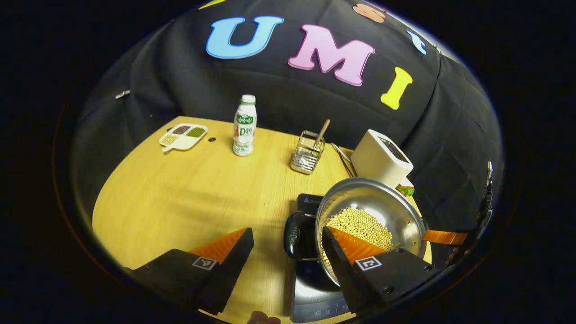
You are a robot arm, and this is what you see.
How far into the scene is pixel (243, 178), counting from the camera?
A: 2.592 metres
B: 1.355 metres
C: 0.708 metres
D: 0.370 metres
D

depth from camera for pixel (230, 190)
A: 0.610 metres
B: 0.329 metres
B

is pixel (292, 210) more distant from the lens than pixel (333, 187)
A: Yes
B: No
A

